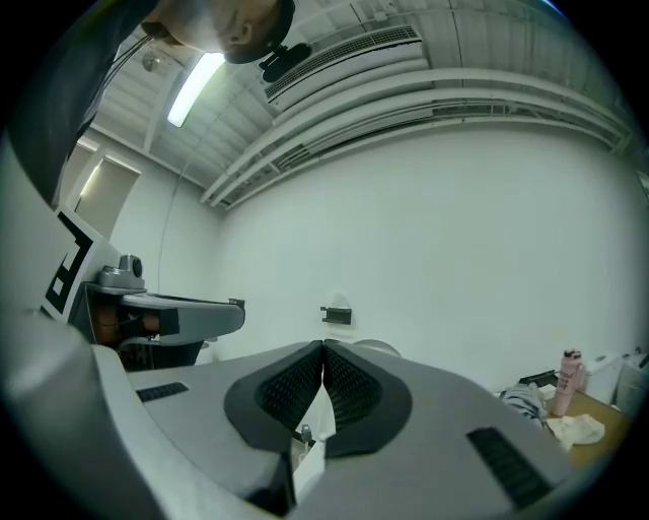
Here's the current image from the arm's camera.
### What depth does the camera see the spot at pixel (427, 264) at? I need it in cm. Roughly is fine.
75 cm.

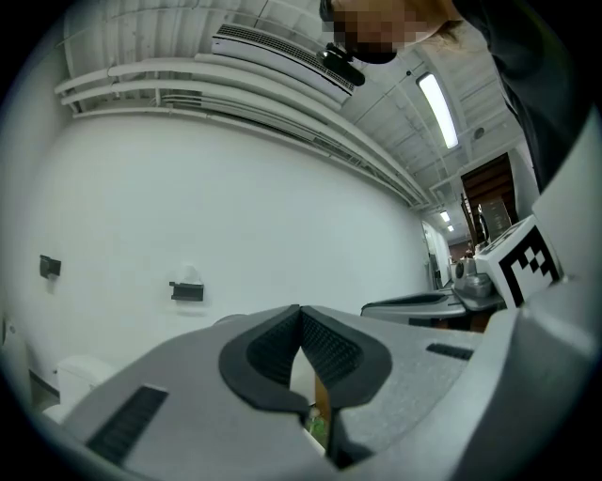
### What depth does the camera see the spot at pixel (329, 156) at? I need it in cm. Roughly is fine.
151 cm.

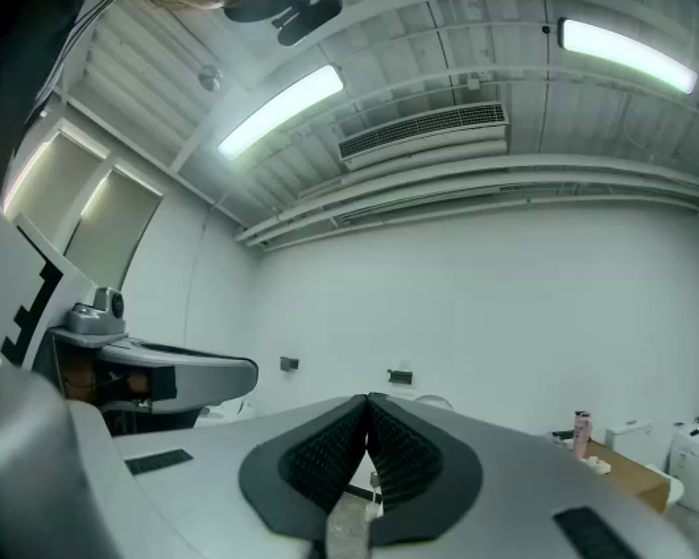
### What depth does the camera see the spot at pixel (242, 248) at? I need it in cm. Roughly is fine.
277 cm.

